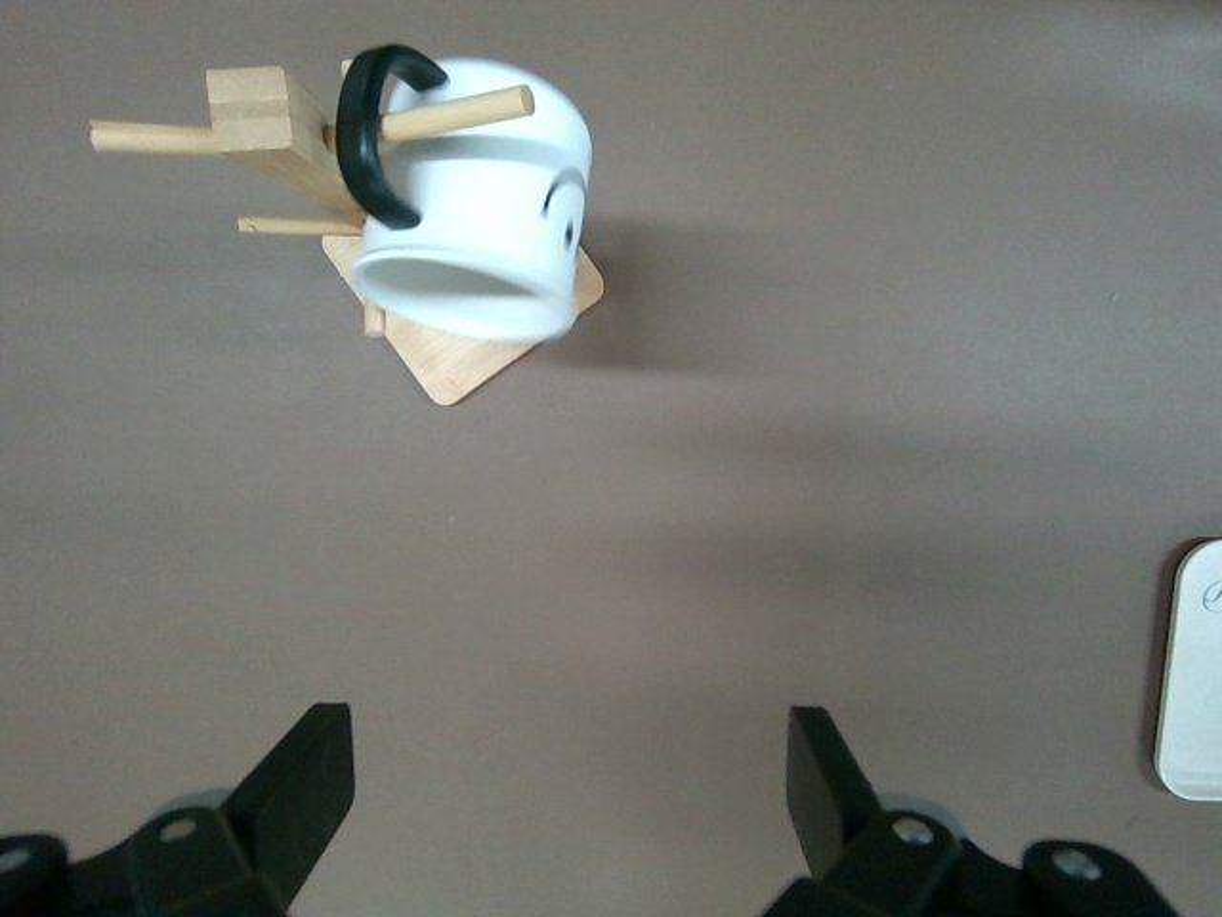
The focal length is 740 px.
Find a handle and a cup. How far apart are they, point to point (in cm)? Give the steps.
Handle: at (401, 62), depth: about 25.7 cm
Cup: at (478, 209), depth: about 27.8 cm
Difference in the image plane: about 5.1 cm
Depth difference = 27.8 - 25.7 = 2.1 cm
Distance = sqrt(difference in the image plane^2 + depth difference^2) = sqrt(5.1^2 + 2.1^2) = 5.5 cm
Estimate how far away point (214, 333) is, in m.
0.580
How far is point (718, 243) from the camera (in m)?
0.569
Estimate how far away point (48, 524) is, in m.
0.598
